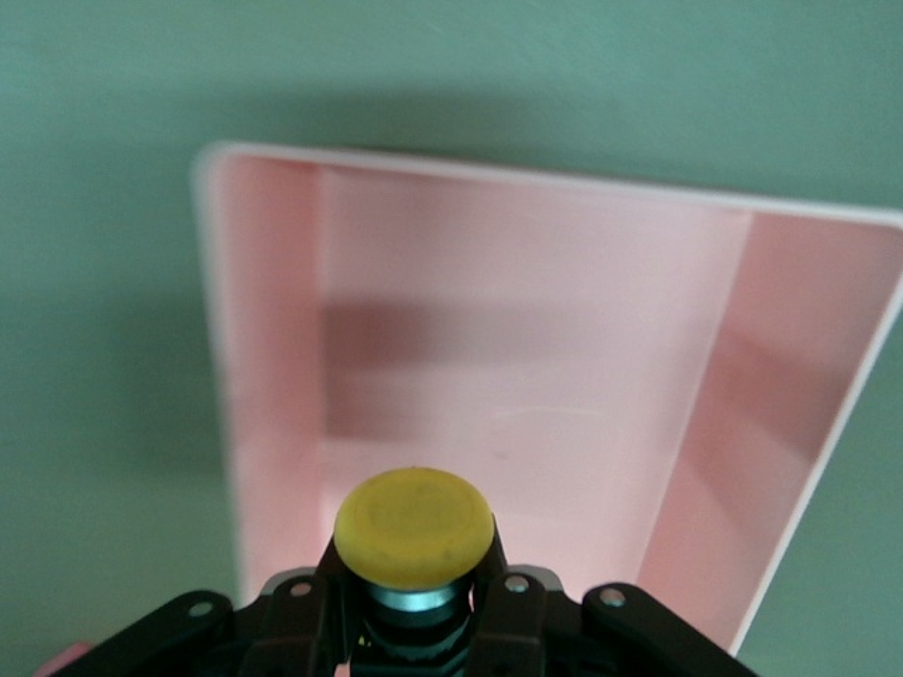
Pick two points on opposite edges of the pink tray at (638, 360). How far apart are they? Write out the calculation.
Actual size ≈ 24.0 cm
Edges: (219, 363), (838, 434)
Size in the image = √((838 − 219)² + (434 − 363)²) = 623 px
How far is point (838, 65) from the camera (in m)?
0.238
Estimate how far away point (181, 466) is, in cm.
36.5
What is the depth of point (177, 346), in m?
0.327
